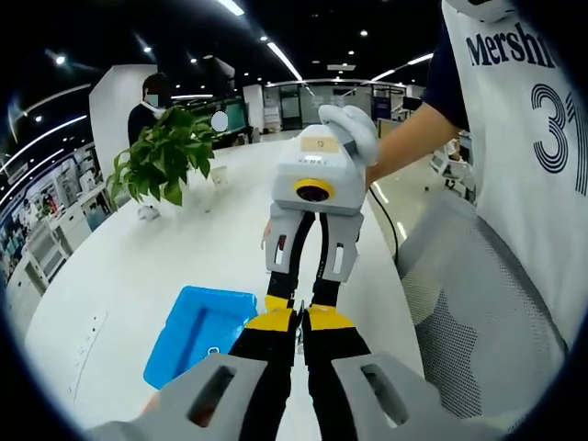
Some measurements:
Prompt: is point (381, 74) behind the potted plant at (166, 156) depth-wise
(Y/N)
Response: Y.

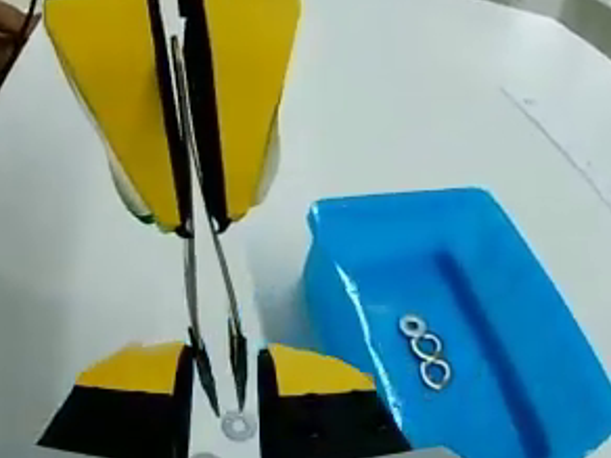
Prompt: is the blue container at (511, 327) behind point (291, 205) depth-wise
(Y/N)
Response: N.

